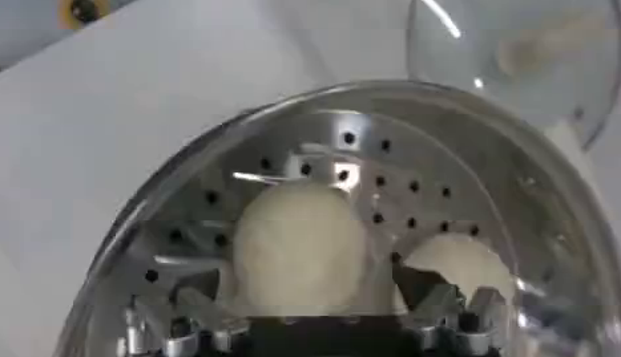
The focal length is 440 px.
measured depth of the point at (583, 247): 24.5 centimetres.
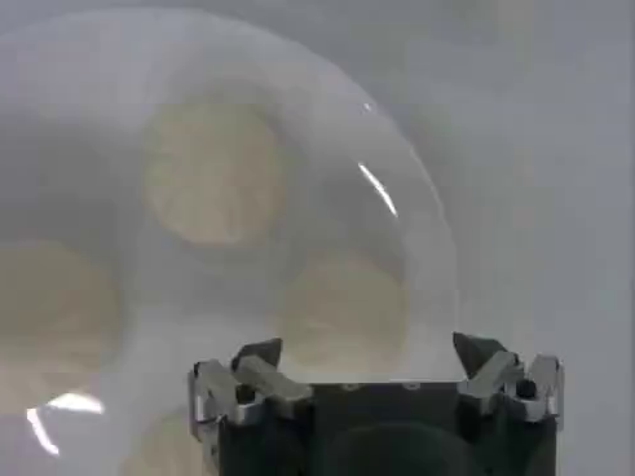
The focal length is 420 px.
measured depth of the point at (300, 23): 26.8 centimetres.
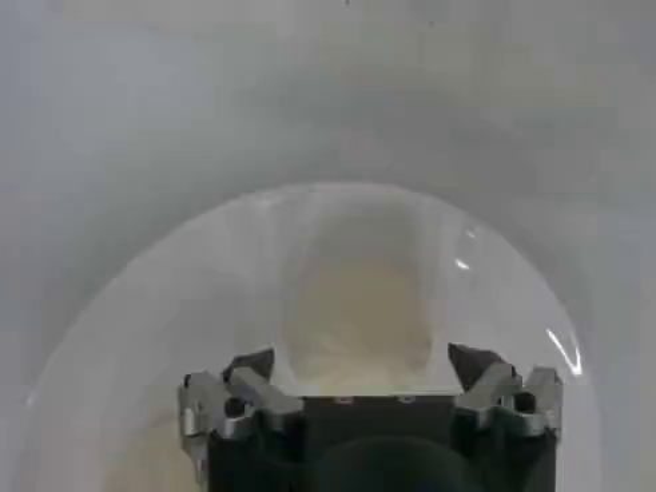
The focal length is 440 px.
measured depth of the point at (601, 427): 27.3 centimetres.
